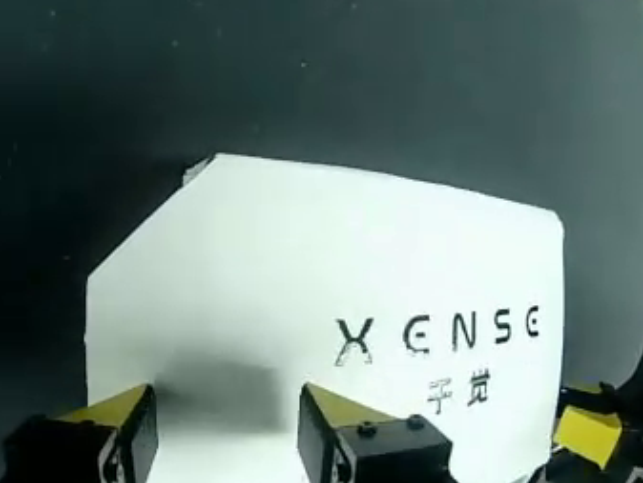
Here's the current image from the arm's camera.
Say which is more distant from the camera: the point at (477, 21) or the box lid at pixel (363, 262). the point at (477, 21)
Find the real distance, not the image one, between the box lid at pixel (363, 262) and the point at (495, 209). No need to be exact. approx. 3 inches
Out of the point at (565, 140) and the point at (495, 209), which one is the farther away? the point at (565, 140)
